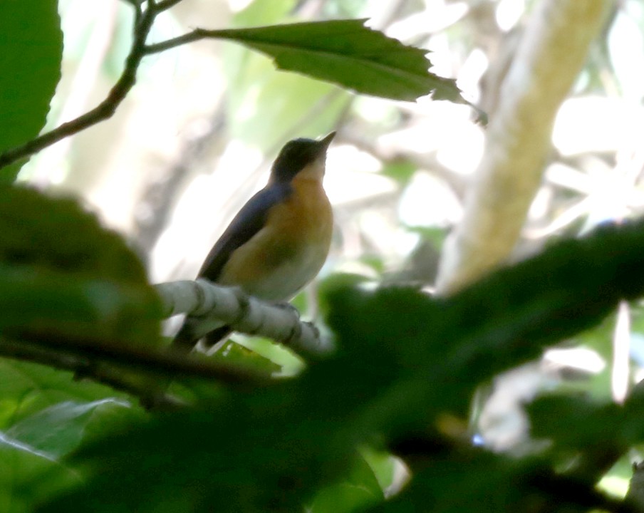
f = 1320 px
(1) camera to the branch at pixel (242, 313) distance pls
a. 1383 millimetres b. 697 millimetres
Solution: b
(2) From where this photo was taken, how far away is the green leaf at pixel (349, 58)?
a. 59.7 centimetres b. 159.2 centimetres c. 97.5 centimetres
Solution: a
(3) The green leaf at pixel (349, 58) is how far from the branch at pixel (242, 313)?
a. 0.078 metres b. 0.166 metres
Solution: b
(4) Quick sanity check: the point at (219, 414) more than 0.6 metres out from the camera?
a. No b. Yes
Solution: a
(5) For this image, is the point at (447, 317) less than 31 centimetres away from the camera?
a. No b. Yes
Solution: a
